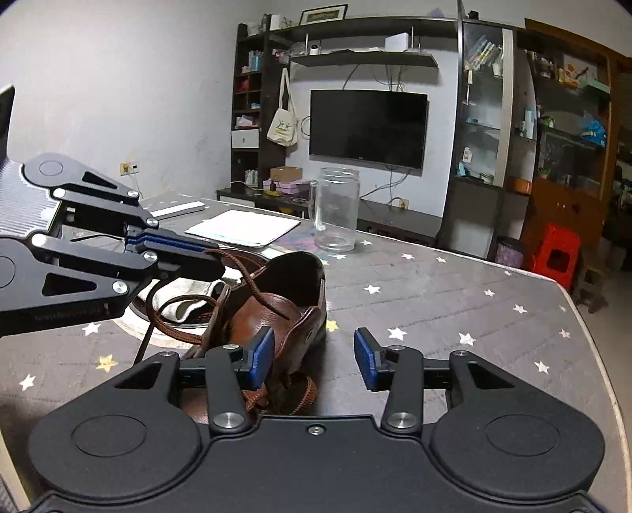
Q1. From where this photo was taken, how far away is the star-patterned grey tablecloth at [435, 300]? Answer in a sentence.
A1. The star-patterned grey tablecloth at [435, 300] has a depth from the camera of 0.39 metres.

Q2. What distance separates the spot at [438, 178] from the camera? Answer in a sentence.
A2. Measured from the camera, the spot at [438, 178] is 2.11 metres away.

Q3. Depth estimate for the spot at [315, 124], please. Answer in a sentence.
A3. The spot at [315, 124] lies at roughly 2.40 metres from the camera.

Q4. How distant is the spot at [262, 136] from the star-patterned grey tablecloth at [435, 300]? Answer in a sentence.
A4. The real-world distance between the star-patterned grey tablecloth at [435, 300] and the spot at [262, 136] is approximately 2.42 metres.

